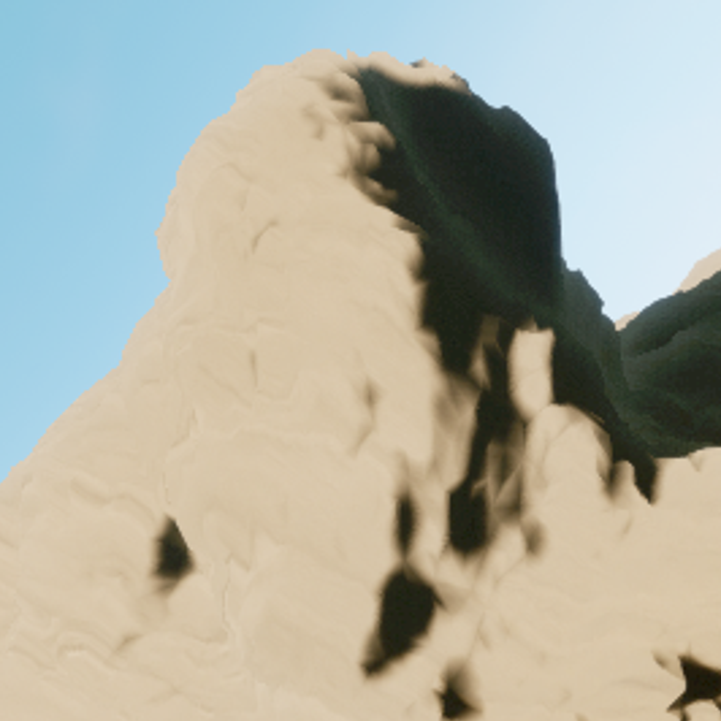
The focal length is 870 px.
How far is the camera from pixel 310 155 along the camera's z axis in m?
26.1

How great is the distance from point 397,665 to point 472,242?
13781 millimetres

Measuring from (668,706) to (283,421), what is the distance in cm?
1201

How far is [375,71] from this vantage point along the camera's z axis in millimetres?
32764

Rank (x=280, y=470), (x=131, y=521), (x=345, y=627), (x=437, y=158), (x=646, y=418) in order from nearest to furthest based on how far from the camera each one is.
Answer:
(x=345, y=627), (x=280, y=470), (x=131, y=521), (x=437, y=158), (x=646, y=418)

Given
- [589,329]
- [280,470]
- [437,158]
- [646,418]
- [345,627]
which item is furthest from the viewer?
[589,329]

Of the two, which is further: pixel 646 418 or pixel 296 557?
pixel 646 418

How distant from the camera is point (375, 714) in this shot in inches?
829

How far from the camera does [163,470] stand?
2680 cm

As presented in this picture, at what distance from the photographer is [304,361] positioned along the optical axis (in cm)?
2306

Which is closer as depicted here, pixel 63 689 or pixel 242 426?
pixel 242 426

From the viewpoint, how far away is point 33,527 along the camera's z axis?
1241 inches

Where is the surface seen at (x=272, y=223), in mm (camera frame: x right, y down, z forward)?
(-2143, -3531, 25489)

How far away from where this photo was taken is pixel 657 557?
20.4m

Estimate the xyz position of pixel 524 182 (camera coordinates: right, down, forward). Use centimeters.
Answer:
(552, -575, 2940)

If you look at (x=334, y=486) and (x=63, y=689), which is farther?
(x=63, y=689)

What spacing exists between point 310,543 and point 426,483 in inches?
130

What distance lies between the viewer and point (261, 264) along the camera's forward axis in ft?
81.0

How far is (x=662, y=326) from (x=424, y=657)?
125 feet

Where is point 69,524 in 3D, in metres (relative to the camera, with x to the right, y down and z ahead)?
(-9.29, 5.57, 30.58)

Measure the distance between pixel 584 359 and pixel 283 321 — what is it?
816cm

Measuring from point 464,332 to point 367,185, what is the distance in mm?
5297

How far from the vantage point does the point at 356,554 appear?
860 inches
